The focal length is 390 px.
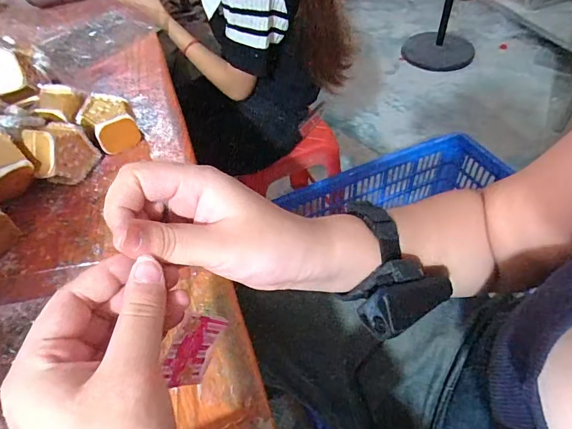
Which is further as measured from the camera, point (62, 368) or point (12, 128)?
point (12, 128)

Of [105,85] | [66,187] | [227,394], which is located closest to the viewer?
[227,394]

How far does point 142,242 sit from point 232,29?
0.612m

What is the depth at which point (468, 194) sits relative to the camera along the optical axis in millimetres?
353

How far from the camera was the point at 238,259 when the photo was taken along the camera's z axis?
0.219 m

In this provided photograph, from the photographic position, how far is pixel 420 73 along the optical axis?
1.981 metres

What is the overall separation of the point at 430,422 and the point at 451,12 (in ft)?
8.161

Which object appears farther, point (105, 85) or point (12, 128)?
point (105, 85)

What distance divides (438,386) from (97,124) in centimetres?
48.9

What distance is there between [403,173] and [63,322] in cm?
98.6

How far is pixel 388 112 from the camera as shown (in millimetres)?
1812

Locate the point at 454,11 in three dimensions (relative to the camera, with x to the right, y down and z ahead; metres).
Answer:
(0.971, -1.173, 2.265)

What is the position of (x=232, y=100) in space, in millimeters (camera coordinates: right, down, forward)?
(-117, -251, 866)

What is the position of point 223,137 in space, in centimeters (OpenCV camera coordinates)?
(-14.8, -18.3, 93.6)

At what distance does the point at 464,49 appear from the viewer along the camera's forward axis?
6.722 feet

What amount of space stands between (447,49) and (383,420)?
2.143 meters

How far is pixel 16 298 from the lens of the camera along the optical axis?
378mm

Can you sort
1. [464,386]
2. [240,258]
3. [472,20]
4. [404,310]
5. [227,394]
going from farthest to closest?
[472,20] → [464,386] → [227,394] → [404,310] → [240,258]

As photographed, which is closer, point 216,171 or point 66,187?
point 216,171

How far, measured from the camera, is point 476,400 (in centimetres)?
36.3

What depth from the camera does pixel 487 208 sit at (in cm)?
33.0

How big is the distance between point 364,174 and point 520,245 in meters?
0.707

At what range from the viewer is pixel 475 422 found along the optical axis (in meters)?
0.352
